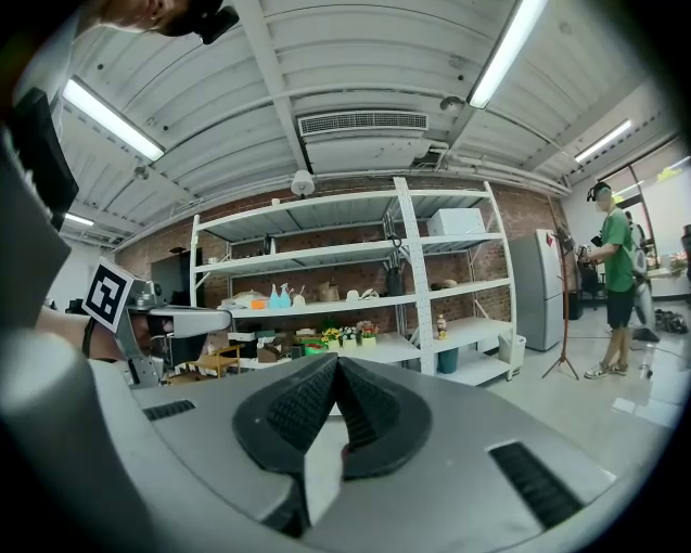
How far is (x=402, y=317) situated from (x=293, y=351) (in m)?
1.153

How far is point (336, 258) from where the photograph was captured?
1.541 meters

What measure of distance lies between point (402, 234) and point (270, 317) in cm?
182.8

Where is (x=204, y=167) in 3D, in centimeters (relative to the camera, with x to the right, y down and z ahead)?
(-186.4, -145.5, 150.6)

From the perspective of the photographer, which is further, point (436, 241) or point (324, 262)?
point (324, 262)

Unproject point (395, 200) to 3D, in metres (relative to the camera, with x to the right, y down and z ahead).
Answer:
(0.445, -0.678, 1.346)

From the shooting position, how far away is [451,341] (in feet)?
3.775

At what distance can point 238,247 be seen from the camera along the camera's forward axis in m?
1.852

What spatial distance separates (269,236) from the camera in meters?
1.349

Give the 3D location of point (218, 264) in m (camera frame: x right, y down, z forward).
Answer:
(-1.083, -0.107, 1.186)

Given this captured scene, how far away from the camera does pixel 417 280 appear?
115.2 cm

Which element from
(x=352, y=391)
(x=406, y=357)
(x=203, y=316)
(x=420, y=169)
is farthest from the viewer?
(x=420, y=169)

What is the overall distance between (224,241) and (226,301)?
97.6 centimetres

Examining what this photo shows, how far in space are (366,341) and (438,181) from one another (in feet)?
7.373

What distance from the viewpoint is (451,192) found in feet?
3.997

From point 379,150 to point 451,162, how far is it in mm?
989

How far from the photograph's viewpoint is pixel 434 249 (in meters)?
1.697

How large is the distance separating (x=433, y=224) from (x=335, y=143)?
1.246 metres

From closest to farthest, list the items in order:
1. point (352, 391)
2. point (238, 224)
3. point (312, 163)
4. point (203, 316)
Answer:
1. point (352, 391)
2. point (203, 316)
3. point (238, 224)
4. point (312, 163)

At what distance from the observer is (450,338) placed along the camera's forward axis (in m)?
1.204

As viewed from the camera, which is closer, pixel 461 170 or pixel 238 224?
pixel 238 224

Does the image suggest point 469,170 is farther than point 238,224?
Yes

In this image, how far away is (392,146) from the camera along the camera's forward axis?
144.8 cm
